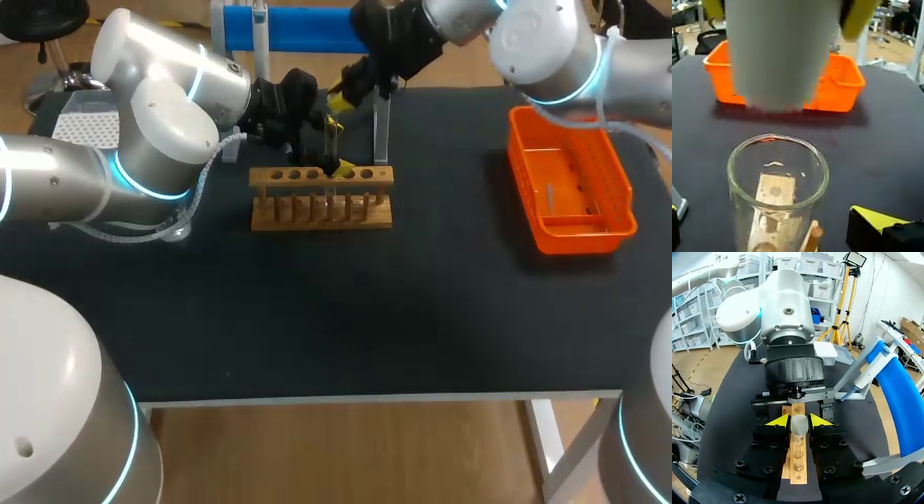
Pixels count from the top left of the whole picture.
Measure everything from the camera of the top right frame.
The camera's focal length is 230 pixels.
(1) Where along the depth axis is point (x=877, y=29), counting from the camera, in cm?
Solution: Looks like 440.4 cm.
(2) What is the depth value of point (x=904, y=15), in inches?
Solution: Approximately 148.8 in.
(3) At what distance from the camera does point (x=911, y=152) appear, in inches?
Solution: Around 14.6 in.
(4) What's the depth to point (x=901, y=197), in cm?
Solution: Its depth is about 29.4 cm.
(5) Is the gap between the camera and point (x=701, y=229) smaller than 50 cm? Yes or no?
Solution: Yes
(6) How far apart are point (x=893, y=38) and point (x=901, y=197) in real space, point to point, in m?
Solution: About 4.712 m, straight-line.
